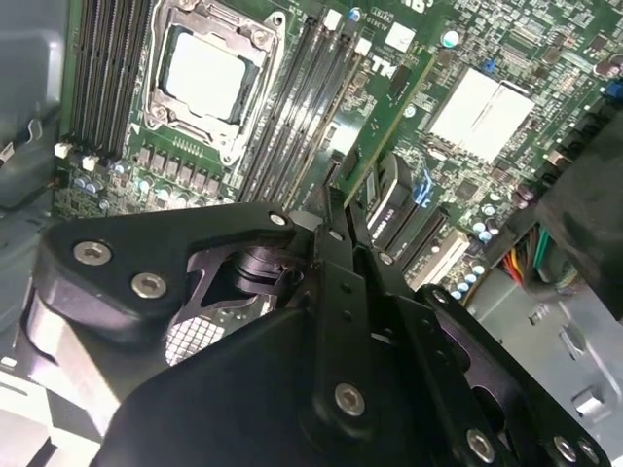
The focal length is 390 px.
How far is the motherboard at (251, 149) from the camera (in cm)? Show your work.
Physical span ≈ 32.9 cm
Edges: (54, 149), (559, 149)
Span in the image = 559 − 54 = 505 px
Depth = focal length × physical span ÷ span in the image = 390 × 32.9 ÷ 505 = 25.4 cm
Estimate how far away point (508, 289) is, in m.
0.262
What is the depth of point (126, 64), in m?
0.241
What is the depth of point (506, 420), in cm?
9.5
